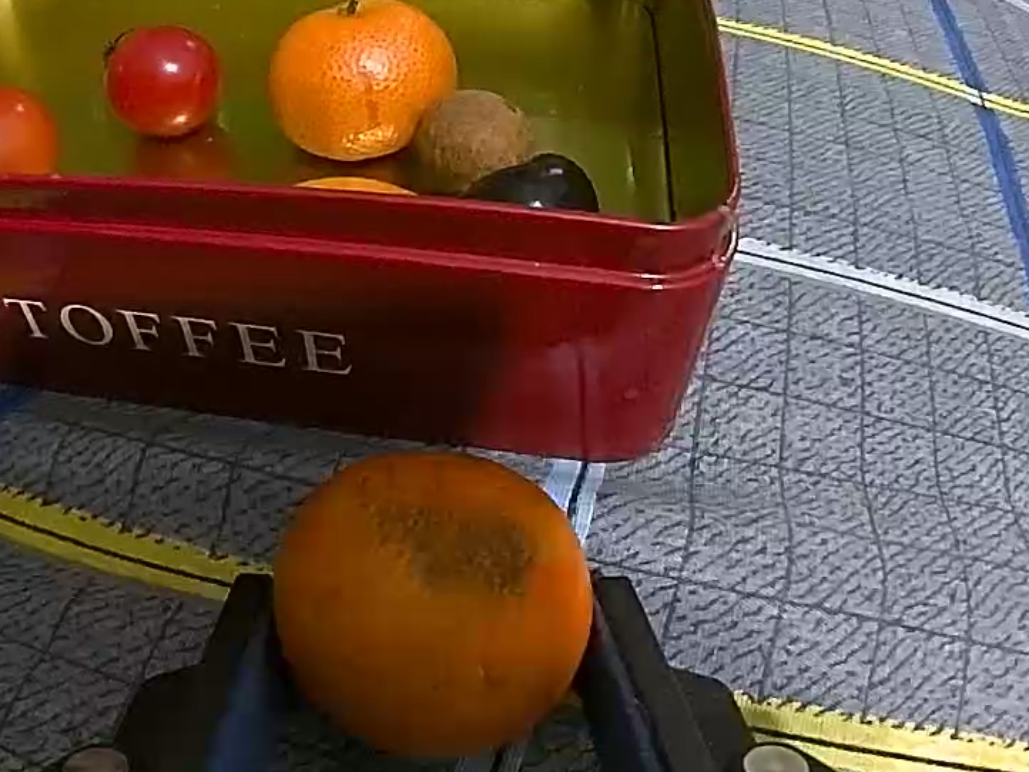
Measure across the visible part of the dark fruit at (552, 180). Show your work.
True size ≈ 2.0 cm
Opposite edges: (486, 176), (591, 183)
Apparent size = √((591 − 486)² + (183 − 176)²) = 105 px
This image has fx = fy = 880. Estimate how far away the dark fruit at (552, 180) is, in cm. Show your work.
Depth = focal length × true size ÷ apparent size = 880 × 2.0 ÷ 105 = 16.8 cm
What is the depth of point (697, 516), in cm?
14.0
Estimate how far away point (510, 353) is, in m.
0.129
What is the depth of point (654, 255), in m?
0.113
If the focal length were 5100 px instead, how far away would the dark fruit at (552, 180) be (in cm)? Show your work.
Depth = focal length × true size ÷ apparent size = 5100 × 2.0 ÷ 105 = 97.1 cm
